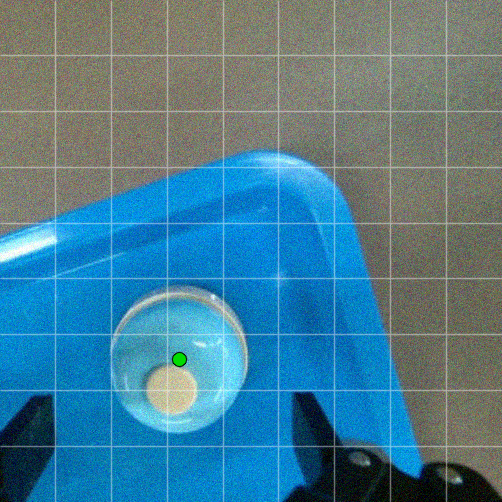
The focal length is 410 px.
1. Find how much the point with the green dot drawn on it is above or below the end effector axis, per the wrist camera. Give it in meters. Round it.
up 0.02
